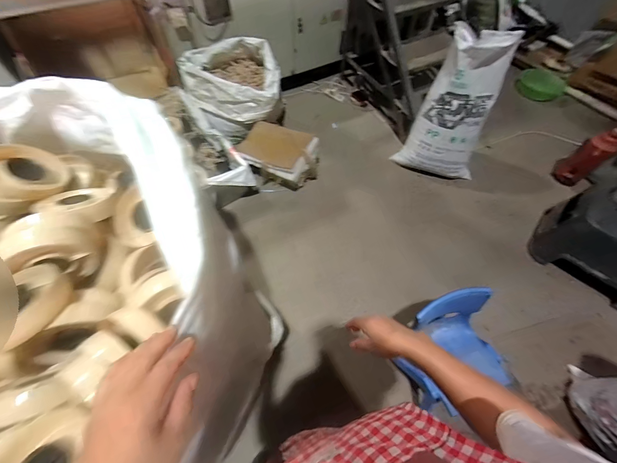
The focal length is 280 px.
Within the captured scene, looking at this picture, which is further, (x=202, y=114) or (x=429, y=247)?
(x=202, y=114)

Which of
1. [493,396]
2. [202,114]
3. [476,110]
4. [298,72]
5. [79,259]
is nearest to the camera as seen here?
[493,396]

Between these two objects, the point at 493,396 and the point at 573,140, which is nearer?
the point at 493,396

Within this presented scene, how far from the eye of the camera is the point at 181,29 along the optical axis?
58.57 inches

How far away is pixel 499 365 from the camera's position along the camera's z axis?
1046 mm

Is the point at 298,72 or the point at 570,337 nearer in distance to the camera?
the point at 570,337

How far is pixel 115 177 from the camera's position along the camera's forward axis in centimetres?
80.2

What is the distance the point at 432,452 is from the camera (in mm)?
233

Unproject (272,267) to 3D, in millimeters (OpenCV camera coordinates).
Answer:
(-203, 203, 1562)

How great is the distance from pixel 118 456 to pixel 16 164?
795mm

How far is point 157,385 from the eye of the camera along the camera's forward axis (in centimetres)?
23.0

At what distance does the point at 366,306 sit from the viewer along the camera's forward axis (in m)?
1.397

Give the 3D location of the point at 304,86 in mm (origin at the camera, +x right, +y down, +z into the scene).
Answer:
(-29, -1115, 2128)

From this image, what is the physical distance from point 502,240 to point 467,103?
73.5cm

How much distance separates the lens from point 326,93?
7.073 ft

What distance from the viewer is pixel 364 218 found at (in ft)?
5.486

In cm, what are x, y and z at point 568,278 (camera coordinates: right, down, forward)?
(126.7, 22.9, 134.6)

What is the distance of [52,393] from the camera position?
48.7 centimetres

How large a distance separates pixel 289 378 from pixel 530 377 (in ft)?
3.335

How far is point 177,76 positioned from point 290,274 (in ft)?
4.470

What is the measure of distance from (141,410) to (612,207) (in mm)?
1731

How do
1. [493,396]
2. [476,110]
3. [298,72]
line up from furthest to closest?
[298,72]
[476,110]
[493,396]

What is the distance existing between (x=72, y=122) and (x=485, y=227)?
1.761m
